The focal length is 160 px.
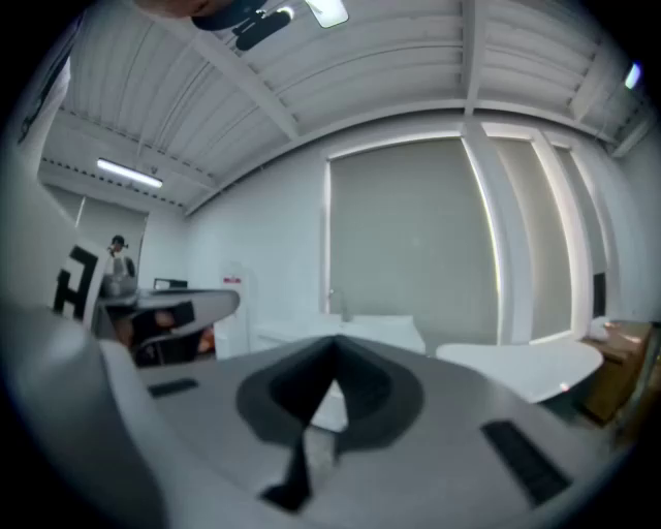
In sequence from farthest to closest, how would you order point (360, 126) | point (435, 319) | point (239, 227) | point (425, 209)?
point (239, 227) > point (360, 126) > point (425, 209) > point (435, 319)

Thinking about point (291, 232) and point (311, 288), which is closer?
point (311, 288)

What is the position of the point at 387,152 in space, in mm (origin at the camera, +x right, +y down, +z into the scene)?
(587, -1182, 1427)

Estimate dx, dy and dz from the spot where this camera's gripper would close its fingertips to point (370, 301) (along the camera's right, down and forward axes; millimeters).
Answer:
(335, 293, 1231)

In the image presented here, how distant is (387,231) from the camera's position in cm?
135.1

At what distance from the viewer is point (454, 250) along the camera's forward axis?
109.2 centimetres

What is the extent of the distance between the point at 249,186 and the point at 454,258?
2.739 metres

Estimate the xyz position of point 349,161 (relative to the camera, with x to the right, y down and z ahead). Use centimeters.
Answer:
(18.8, -115.5, 160.8)

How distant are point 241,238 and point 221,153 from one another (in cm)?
135.7

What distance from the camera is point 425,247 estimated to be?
1.200 metres

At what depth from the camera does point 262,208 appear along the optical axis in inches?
72.89

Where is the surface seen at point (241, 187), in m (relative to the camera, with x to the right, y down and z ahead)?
(-1.511, -1.226, 2.205)

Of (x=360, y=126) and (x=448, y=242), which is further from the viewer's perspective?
(x=360, y=126)

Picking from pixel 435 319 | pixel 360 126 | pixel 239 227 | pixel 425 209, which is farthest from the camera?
pixel 239 227

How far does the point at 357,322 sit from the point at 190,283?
3.667 metres

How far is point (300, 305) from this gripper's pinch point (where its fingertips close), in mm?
1398

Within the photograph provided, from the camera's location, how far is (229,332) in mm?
1440

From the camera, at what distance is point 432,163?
1.226 metres

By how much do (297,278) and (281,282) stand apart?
0.708ft

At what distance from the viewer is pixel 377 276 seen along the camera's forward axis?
1340 mm

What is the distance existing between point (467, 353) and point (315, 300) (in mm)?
1220

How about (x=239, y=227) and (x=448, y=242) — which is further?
(x=239, y=227)

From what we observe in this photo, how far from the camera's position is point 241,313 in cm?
161.6

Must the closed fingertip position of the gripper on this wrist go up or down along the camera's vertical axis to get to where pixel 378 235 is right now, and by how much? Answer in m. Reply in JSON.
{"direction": "up", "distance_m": 0.300}

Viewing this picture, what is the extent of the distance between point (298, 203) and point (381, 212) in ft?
2.848

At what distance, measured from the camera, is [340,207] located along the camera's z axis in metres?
1.587

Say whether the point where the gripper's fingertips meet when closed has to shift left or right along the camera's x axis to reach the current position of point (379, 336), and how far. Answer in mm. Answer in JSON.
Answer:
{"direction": "right", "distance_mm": 258}
